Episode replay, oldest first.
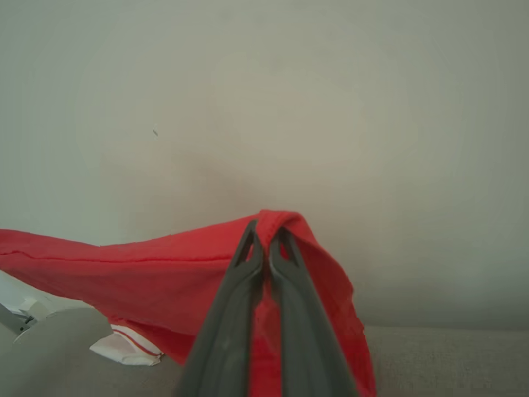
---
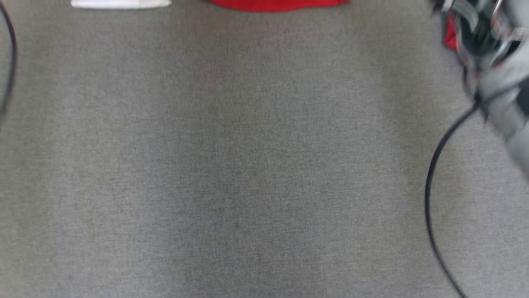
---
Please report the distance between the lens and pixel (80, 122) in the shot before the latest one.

roughly 355 mm

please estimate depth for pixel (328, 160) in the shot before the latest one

roughly 301 mm

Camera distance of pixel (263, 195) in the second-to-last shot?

roughly 352 mm

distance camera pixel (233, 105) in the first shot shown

roughly 291 mm

